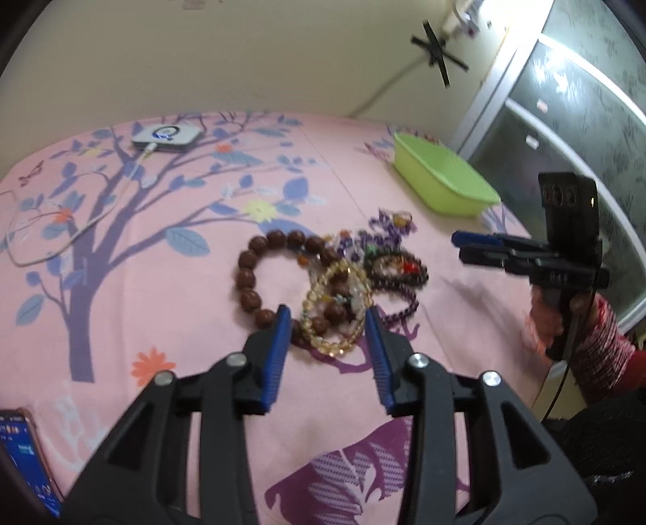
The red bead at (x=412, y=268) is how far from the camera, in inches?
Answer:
9.1 inches or so.
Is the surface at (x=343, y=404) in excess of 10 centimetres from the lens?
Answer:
Yes
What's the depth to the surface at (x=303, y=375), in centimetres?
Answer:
Roughly 14.9 centimetres.
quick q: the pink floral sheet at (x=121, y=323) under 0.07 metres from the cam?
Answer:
No
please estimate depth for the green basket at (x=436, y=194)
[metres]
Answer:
Its depth is about 0.310 metres.
